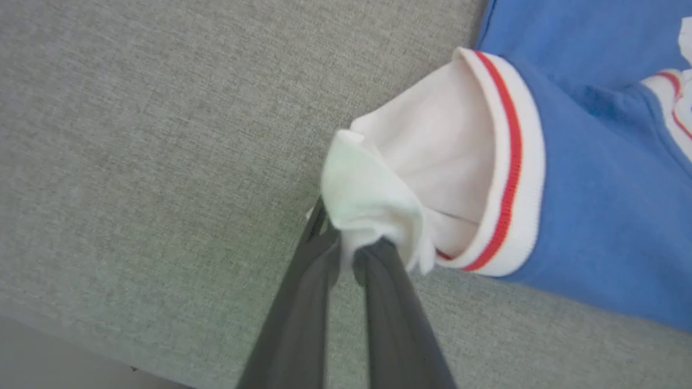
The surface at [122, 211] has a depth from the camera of 10.5 centimetres.
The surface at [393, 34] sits 12.2 centimetres from the camera.
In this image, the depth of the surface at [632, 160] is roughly 12.1 centimetres.
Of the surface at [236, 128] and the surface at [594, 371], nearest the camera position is the surface at [236, 128].
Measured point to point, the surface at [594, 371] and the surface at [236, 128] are 18.3 centimetres apart.
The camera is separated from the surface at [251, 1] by 11.1 centimetres.
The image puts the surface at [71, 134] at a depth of 10.0 centimetres.
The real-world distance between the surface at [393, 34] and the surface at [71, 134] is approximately 12.6 centimetres.
